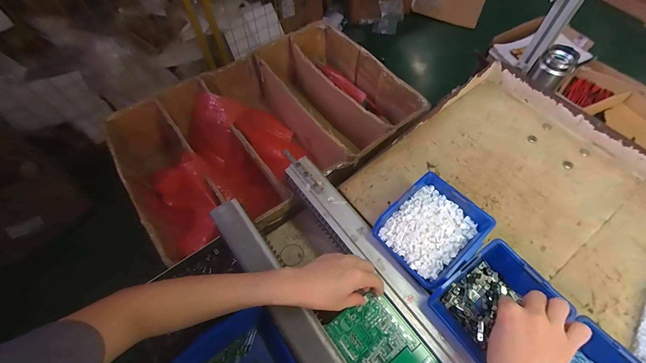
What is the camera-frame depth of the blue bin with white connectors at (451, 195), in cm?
44.9
